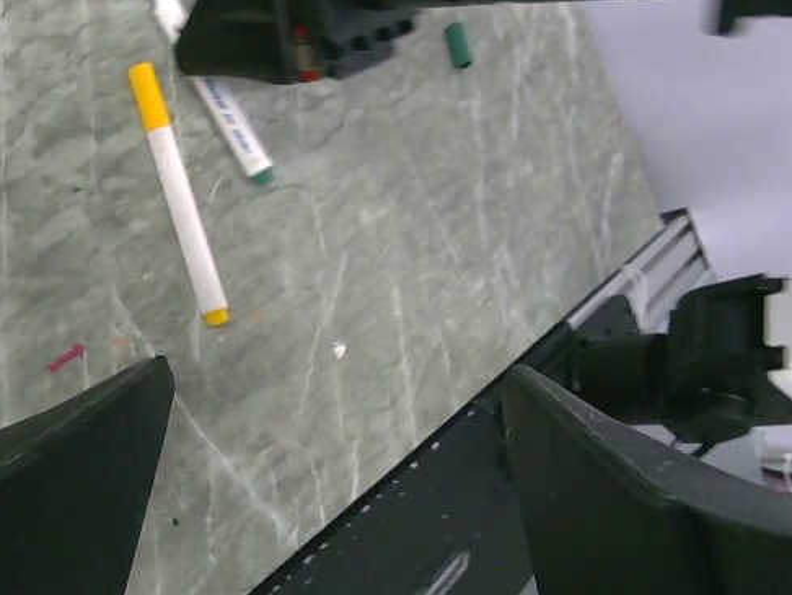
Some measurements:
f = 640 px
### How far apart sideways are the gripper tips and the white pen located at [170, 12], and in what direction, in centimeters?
9.0 centimeters left

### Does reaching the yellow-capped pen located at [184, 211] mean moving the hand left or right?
left

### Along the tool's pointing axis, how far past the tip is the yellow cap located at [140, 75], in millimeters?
178 millimeters

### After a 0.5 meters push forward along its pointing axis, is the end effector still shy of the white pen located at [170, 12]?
no

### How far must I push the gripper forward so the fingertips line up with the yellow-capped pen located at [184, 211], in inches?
5.2 inches

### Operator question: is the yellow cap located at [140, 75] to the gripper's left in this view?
yes

